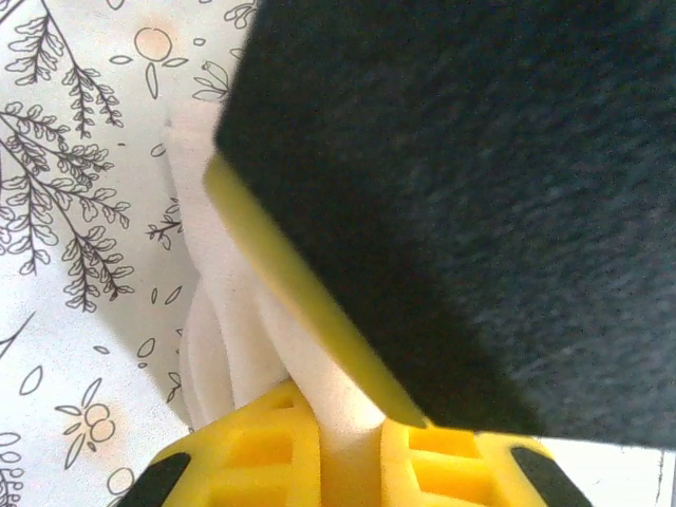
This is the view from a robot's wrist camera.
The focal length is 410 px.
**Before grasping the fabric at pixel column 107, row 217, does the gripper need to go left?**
yep

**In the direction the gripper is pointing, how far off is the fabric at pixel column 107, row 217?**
about 0.023 meters

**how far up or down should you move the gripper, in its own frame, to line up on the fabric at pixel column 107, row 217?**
0.037 meters up

